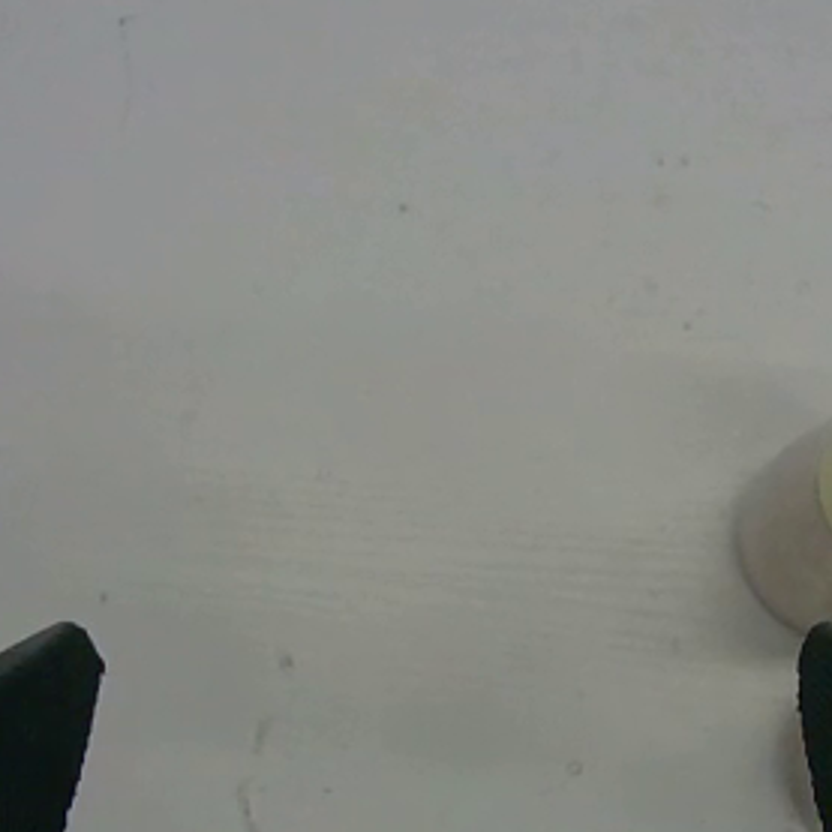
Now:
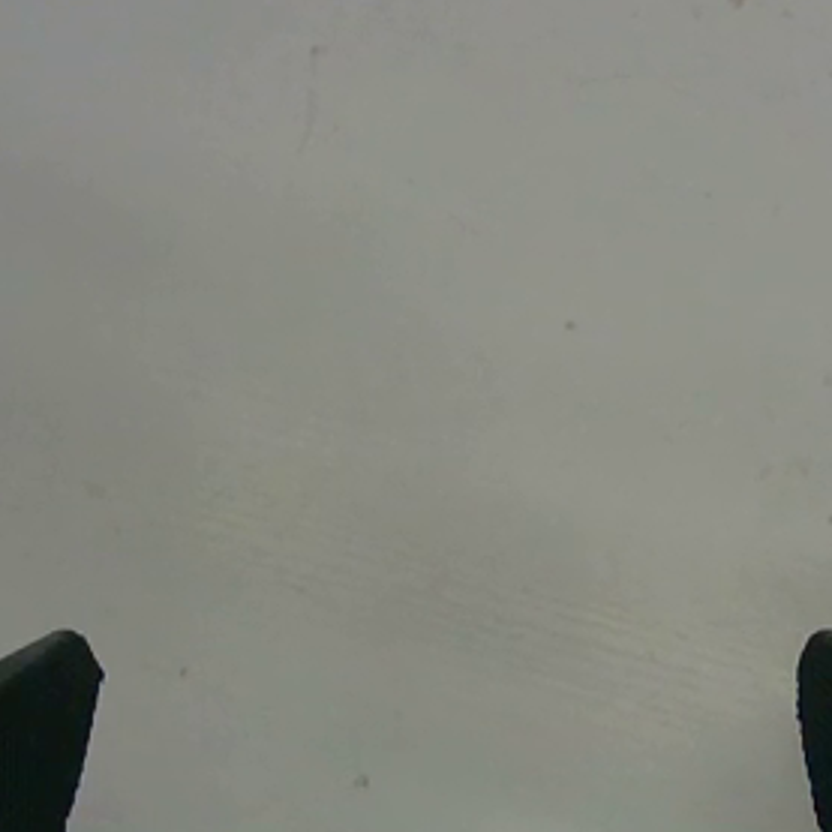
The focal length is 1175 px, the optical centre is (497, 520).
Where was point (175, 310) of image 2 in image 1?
[38, 277]
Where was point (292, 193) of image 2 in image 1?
[125, 149]
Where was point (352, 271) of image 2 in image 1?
[192, 205]
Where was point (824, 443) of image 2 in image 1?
[663, 258]
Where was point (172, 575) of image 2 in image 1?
[77, 511]
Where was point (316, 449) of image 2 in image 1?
[188, 370]
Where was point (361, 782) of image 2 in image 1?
[285, 662]
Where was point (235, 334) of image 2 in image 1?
[96, 285]
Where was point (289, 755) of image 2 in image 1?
[214, 651]
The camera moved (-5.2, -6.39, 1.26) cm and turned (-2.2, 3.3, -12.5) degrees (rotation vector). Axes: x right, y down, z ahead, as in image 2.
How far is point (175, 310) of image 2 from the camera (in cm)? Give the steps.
Same point in image 1: (38, 277)
Lens distortion: small
With the camera's turn undone = (38, 277) rotated by (2.2, -3.3, 12.5) degrees = (25, 119)
Disparity in y = 119 - 310 = -191 px
Pixels from centre = 119 - 520 = -401 px
Depth = (focal length * move down - pixels from centre * move ahead) / disparity = (1175 * (-6.39) - (-401) * 1.26) / (-191) = (-7508.25 - (-505.26)) / (-191) = -7002.99 / (-191) = 36.7 cm
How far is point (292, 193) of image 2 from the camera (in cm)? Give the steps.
Same point in image 1: (125, 149)
Lens distortion: small
With the camera's turn undone = (125, 149) rotated by (2.2, -3.3, 12.5) degrees = (142, 10)
Disparity in y = 10 - 193 = -183 px
Pixels from centre = 10 - 520 = -510 px
Depth = (focal length * move down - pixels from centre * move ahead) / disparity = (1175 * (-6.39) - (-510) * 1.26) / (-183) = (-7508.25 - (-642.6)) / (-183) = -6865.65 / (-183) = 37.5 cm
